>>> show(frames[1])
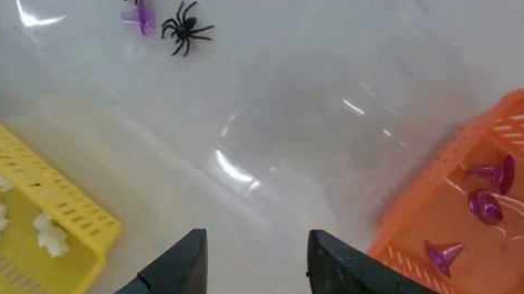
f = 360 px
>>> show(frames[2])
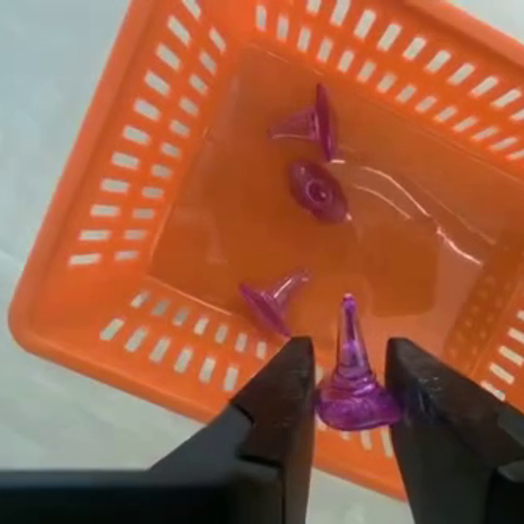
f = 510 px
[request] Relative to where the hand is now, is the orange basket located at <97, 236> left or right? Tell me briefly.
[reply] Left, as far as I can tell.
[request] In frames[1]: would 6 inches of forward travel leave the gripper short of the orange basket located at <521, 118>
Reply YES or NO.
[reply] NO
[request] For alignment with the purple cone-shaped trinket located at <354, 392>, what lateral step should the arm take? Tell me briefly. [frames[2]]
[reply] About 0.1 inches to the left, I think.
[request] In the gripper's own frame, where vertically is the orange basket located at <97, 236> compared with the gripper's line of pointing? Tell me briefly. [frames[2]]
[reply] Should be 0.8 inches up.
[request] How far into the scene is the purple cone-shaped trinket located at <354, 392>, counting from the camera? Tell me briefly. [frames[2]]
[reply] Roughly 3.8 inches.
